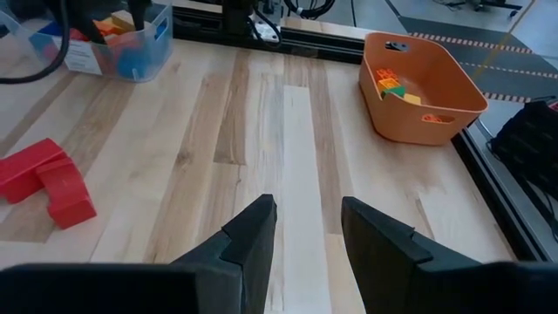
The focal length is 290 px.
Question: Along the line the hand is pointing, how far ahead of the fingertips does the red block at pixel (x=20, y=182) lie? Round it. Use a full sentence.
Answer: The red block at pixel (x=20, y=182) lies ahead of the gripper tips, along the gripper axis, by 15 cm.

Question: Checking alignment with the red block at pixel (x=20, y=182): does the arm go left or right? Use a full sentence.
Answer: The red block at pixel (x=20, y=182) is positioned to the gripper's left.

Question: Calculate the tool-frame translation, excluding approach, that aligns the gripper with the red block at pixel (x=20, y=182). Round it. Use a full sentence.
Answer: The in-plane displacement from the gripper axis to the red block at pixel (x=20, y=182) amounts to 26 cm left and 6 cm down.

